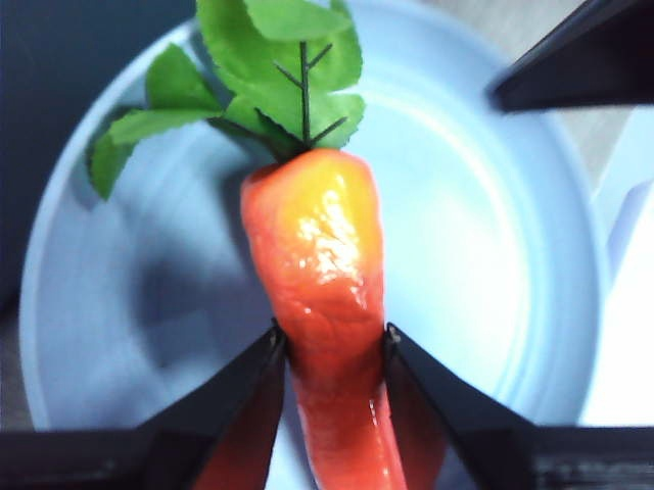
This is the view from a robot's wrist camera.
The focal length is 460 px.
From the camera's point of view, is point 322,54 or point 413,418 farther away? point 322,54
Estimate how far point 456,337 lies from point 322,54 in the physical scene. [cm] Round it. 13cm
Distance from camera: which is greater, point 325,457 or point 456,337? point 456,337
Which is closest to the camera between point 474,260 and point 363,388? point 363,388
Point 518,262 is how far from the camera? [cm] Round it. 22cm
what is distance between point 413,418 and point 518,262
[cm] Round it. 14cm
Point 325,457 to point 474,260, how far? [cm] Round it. 12cm
